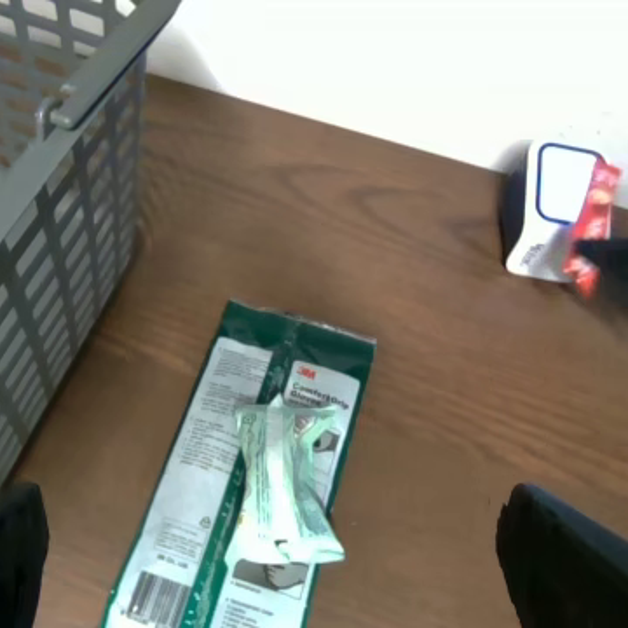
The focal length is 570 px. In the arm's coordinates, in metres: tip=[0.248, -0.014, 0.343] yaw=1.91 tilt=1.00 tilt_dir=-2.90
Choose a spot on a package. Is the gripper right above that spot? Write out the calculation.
Package: at (189, 587)
Going straight down, the gripper lands at: (189, 618)
Gap right in the image ≈ -0.002 m
Gap up in the image ≈ 0.019 m
Image right, in the arm's axes = (cos(yaw), sin(yaw)) = (cos(1.91), sin(1.91)) = (-0.333, 0.943)
Image up, in the arm's axes = (-sin(yaw), cos(yaw)) = (-0.943, -0.333)
Move = gap right × image right + gap up × image up = -0.002 × (-0.333, 0.943) + 0.019 × (-0.943, -0.333) = (-0.017, -0.008) m
New position = tip + move = (0.248, -0.014) + (-0.017, -0.008) = (0.231, -0.022) m
Length of the move = √((-0.017)² + (-0.008)²) = 0.019 m
Lined up (within 0.02 m)? 0.019 < 0.02, so yes
